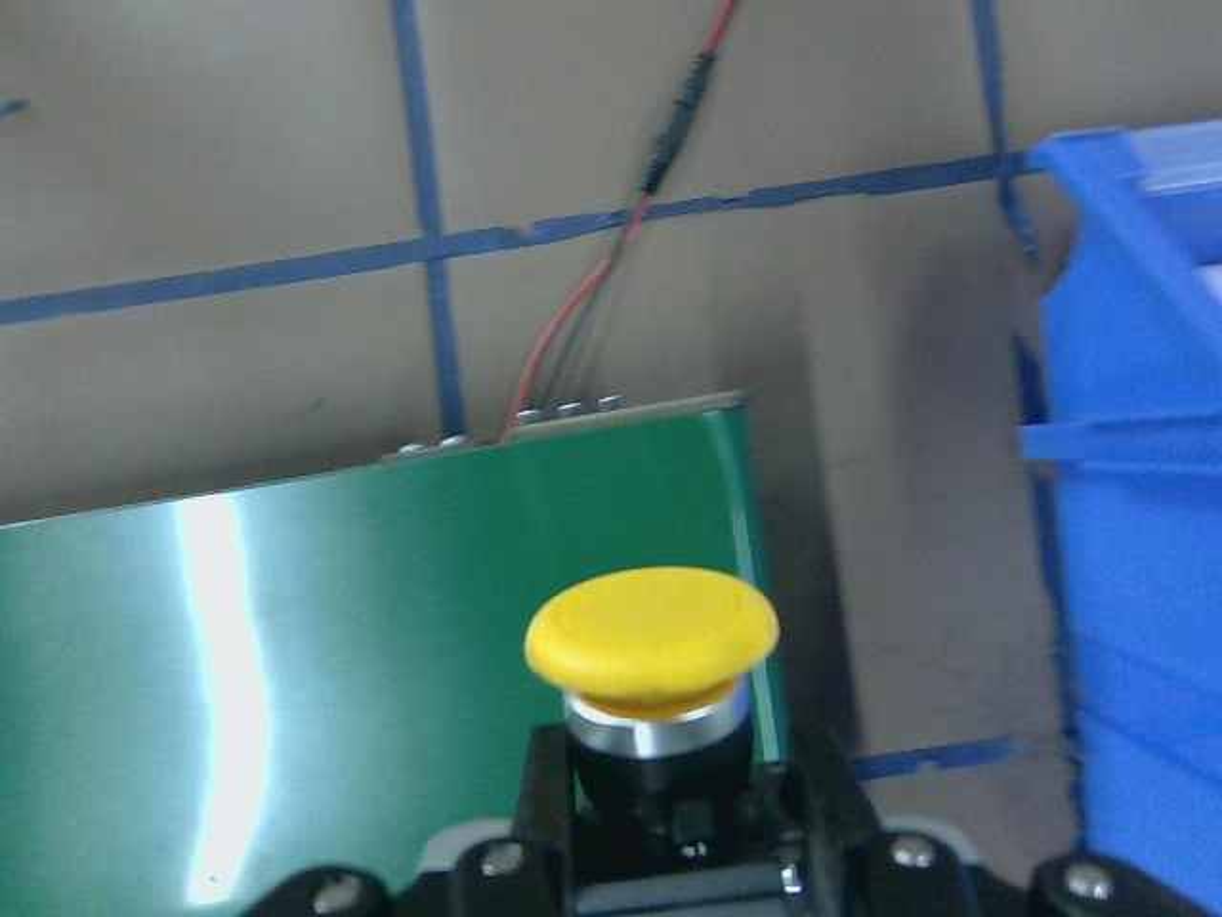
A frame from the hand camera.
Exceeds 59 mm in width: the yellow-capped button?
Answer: No.
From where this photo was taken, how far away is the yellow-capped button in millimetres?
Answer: 143
